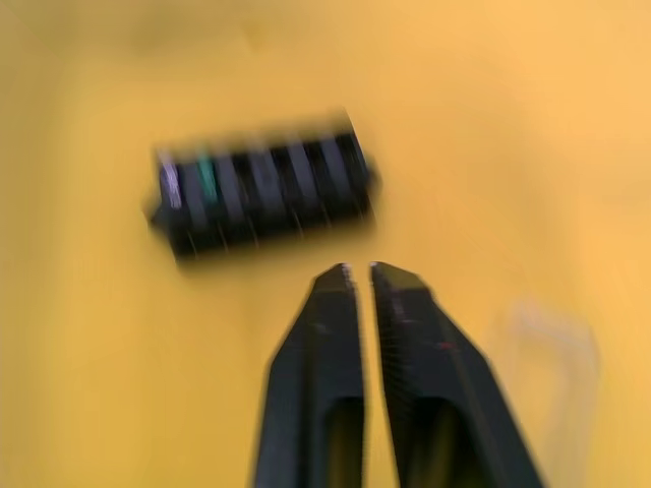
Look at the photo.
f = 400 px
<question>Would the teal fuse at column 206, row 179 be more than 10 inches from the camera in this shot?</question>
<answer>nope</answer>
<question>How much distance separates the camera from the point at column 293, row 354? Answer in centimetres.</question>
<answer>approx. 6.9 centimetres</answer>
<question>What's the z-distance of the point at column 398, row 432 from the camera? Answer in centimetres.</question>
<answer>approx. 6.7 centimetres</answer>
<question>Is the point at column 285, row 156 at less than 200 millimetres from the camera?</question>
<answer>yep</answer>
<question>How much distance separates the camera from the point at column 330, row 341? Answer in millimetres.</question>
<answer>approx. 67 millimetres</answer>
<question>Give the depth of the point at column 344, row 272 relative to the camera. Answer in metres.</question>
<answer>approx. 0.091 metres</answer>
